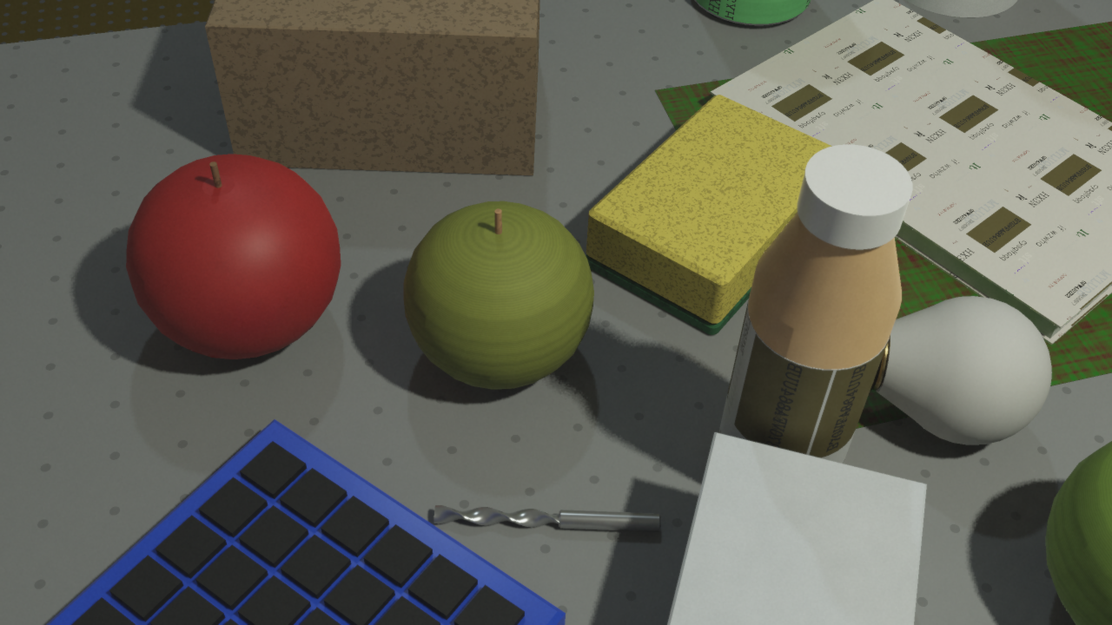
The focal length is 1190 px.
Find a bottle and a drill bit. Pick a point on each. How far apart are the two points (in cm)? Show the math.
Bottle: at (822, 307), depth ≈ 34.7 cm
Drill bit: at (560, 518), depth ≈ 41.4 cm
Offset across the image ≈ 10.6 cm
Depth offset = 41.4 - 34.7 = 6.7 cm
Distance = √(offset across the image² + depth offset²) = √(10.6² + 6.7²) = 12.5 cm
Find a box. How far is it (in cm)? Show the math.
Position in the image: (380, 82)
Edges: (219, 87), (537, 87)
Size in pixels = 537 - 219 = 318 px
Physical size ≈ 13.6 cm
Depth = focal length × physical size / size in pixels = 1190 × 13.6 / 318 = 50.9 cm
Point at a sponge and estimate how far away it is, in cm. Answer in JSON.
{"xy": [702, 212], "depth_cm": 48.2}
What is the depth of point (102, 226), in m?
0.512
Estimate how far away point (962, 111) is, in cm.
56.5
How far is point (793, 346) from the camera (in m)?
0.359
